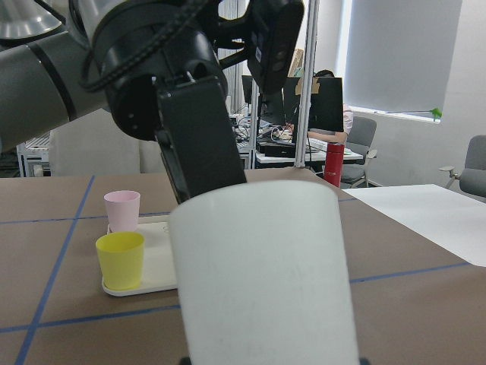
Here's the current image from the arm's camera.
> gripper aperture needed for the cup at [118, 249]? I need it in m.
Probably around 0.068 m.
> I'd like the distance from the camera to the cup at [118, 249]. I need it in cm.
Close to 60.9 cm.
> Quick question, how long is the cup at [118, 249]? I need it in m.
Around 0.097 m long.
